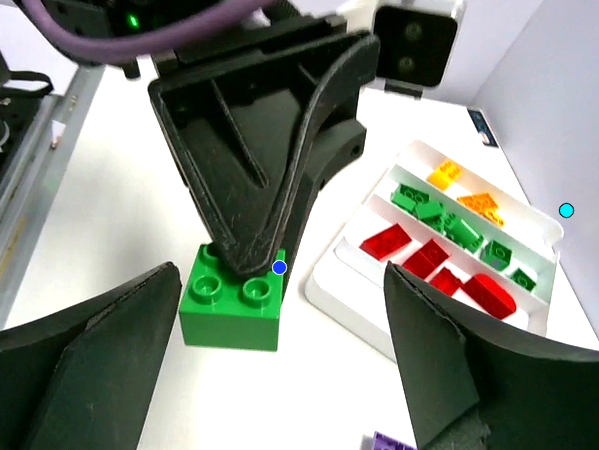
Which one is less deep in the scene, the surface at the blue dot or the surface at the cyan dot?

the surface at the blue dot

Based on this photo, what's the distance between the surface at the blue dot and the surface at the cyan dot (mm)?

604 millimeters

